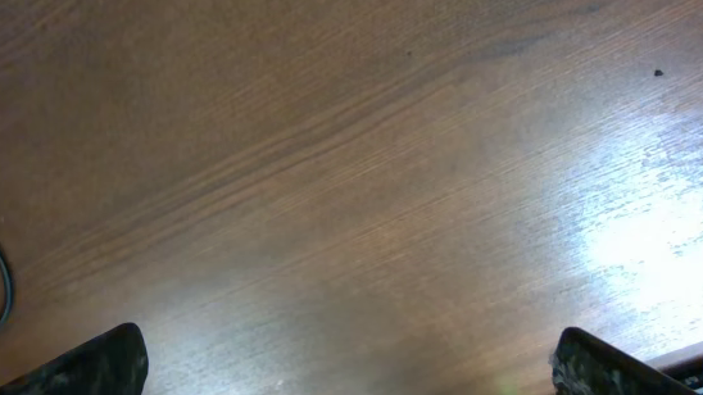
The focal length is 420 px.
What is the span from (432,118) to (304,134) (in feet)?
0.313

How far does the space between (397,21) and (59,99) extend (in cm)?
26.1

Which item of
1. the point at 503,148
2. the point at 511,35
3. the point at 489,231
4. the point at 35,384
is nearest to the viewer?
the point at 35,384

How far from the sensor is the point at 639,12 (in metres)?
0.273

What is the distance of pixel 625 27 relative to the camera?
0.905ft

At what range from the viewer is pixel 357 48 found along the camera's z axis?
29.1 cm

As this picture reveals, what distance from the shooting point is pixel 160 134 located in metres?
0.321

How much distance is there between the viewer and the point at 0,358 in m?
0.410

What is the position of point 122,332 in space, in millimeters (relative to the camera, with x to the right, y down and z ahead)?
(-48, 28, 86)

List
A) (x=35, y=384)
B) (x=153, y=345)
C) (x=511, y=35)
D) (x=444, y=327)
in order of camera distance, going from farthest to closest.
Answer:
(x=153, y=345) → (x=444, y=327) → (x=511, y=35) → (x=35, y=384)

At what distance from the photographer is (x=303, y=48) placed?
293 mm

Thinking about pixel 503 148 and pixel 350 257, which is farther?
pixel 350 257

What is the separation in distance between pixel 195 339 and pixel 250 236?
0.125m

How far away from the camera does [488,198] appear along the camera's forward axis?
0.321 metres

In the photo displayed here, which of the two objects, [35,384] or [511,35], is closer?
[35,384]

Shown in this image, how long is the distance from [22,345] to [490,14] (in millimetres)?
512

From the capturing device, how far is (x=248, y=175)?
0.327 meters

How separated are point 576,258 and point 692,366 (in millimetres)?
155

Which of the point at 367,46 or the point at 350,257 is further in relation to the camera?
the point at 350,257

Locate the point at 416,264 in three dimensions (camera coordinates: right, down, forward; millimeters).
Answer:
(54, 56, 345)

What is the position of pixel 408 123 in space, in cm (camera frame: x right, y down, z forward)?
(4.2, -5.4, 30.6)

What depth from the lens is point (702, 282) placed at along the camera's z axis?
0.334 m

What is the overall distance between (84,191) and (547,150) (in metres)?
0.368
